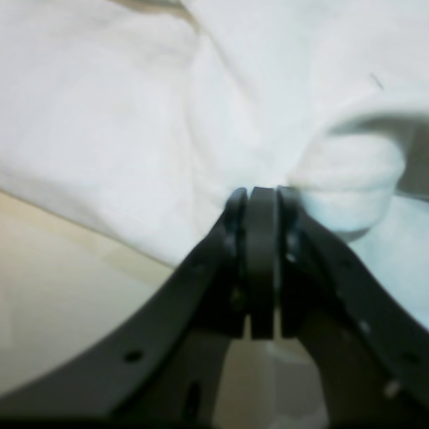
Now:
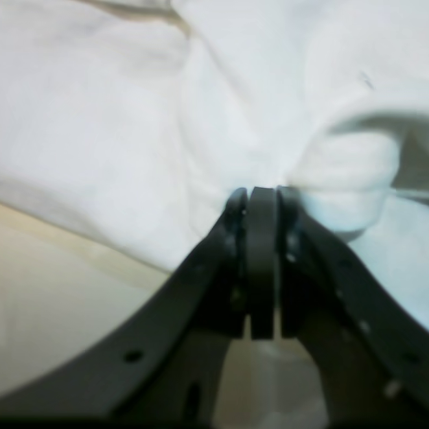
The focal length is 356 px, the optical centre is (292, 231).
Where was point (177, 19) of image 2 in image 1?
[186, 14]
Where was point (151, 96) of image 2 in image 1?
[162, 89]
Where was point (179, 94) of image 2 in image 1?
[192, 87]
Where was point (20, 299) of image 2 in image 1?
[26, 297]
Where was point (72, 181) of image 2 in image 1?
[81, 175]
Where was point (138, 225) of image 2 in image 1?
[148, 221]
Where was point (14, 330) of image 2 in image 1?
[19, 330]
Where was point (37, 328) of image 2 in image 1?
[43, 327]
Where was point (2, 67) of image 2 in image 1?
[10, 60]
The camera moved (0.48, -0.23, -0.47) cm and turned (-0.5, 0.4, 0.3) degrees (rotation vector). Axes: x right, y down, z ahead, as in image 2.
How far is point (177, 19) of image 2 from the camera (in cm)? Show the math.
Match in image 1: (186, 14)
Lens distortion: small
Corrected for the turn = (186, 14) rotated by (0.5, -0.4, -0.3) degrees = (182, 10)
Disparity in y = 10 - 19 = -9 px, too small to triangulate
Depth ≈ 14.2 cm
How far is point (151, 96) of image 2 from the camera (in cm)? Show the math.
Match in image 1: (162, 89)
Lens distortion: small
Corrected for the turn = (162, 89) rotated by (0.5, -0.4, -0.3) degrees = (158, 86)
Disparity in y = 86 - 96 = -10 px
Pixels from centre = 86 - 231 = -145 px
Depth = (focal length * move down - pixels from centre * move ahead) / disparity = (356 * (-0.23) - (-145) * (-0.47)) / (-10) = (-81.88 - 68.15) / (-10) = -150.03 / (-10) = 15.0 cm
